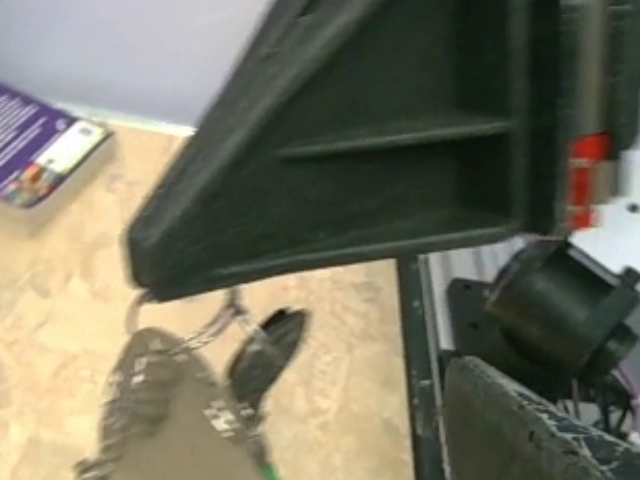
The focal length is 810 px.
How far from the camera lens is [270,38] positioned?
0.540 ft

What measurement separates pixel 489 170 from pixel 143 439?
100 millimetres

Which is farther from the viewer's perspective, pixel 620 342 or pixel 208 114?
pixel 620 342

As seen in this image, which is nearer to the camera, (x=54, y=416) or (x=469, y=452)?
(x=469, y=452)

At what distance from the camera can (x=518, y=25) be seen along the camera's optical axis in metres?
0.161

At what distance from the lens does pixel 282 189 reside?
0.159 m

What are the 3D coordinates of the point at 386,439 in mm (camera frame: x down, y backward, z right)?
(137, -557, 44)

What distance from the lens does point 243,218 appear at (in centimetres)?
15.6

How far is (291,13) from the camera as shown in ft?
0.542

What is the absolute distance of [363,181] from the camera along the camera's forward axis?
0.168 metres

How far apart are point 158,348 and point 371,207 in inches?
2.25

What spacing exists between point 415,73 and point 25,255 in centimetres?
48.3

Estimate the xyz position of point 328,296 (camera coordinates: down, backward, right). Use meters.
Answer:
(0.044, -0.633, 0.005)

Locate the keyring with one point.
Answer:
[179, 358]

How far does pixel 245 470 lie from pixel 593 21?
4.66 inches

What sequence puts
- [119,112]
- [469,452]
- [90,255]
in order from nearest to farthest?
[469,452] < [90,255] < [119,112]

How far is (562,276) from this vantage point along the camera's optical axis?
493 mm

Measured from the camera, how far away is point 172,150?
711 mm
